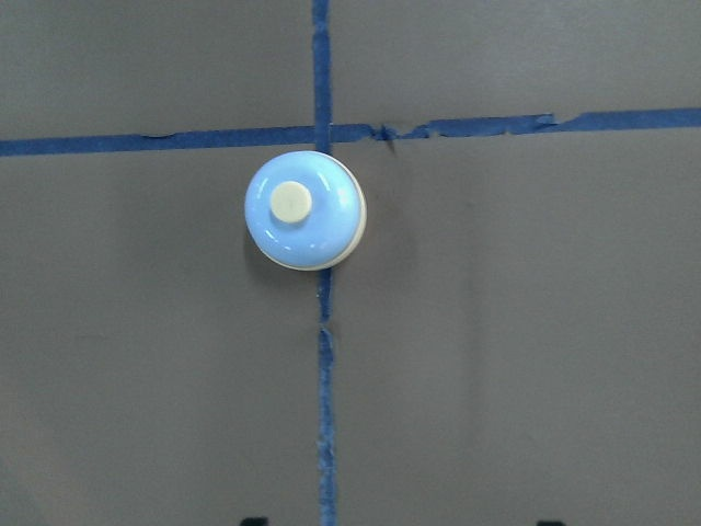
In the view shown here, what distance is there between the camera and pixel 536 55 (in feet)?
0.883

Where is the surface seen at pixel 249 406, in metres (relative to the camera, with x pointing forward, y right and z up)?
(0.284, -0.058, -0.081)

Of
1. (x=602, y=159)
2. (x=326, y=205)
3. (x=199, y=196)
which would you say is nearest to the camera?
(x=326, y=205)

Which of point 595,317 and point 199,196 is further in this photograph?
point 199,196

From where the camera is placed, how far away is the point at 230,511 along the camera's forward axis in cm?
28.4

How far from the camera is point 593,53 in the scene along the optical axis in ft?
0.872

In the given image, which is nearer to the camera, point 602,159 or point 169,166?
point 602,159

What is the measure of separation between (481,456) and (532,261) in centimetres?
10.7

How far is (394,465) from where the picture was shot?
27.3 cm

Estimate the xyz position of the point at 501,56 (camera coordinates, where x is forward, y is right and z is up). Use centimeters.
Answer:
(27.1, 8.0, 11.0)

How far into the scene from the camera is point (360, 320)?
0.277 meters

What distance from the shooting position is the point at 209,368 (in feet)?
0.941

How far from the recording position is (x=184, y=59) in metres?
0.293

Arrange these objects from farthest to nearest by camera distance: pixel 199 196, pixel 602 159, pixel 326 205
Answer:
pixel 199 196, pixel 602 159, pixel 326 205

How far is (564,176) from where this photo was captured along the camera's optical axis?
26.6 cm

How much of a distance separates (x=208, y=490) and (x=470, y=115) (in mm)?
253

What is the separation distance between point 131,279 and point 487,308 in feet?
0.662

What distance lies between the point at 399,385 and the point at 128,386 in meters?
0.156

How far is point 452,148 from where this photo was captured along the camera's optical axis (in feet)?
0.895

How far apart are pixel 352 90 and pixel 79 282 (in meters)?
0.193

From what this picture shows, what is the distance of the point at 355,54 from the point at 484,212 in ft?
0.370

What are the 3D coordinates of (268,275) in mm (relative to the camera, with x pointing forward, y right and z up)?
(284, -47, -8)

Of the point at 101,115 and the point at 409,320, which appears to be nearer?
the point at 409,320
